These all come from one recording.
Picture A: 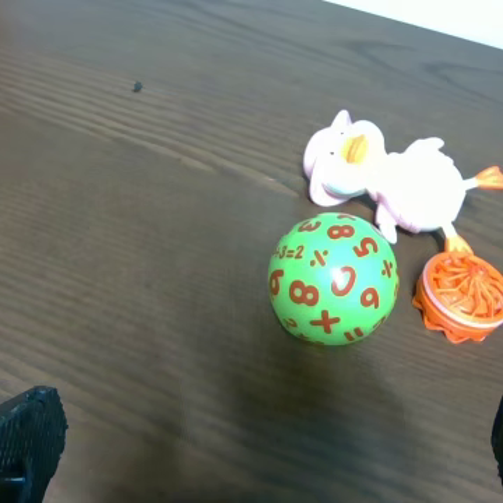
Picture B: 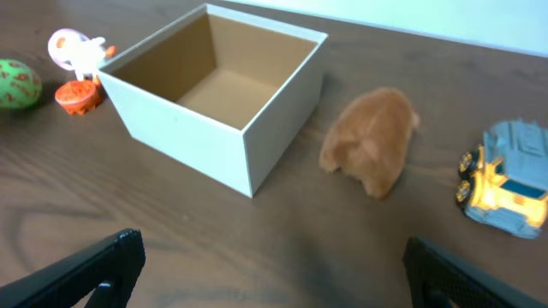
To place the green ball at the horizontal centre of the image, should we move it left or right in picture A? Left.
